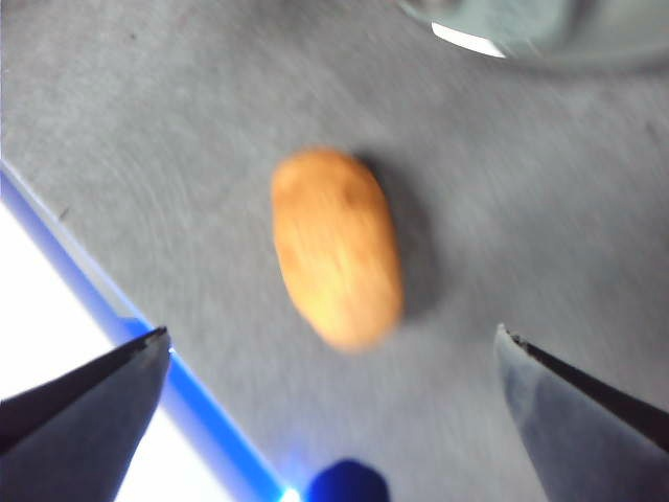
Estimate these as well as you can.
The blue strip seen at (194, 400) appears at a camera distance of 27 centimetres.
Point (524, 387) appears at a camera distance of 12 centimetres.
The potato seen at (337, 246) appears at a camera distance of 21 centimetres.
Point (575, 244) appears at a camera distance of 23 centimetres.
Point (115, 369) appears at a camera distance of 10 centimetres.
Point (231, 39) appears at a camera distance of 28 centimetres.
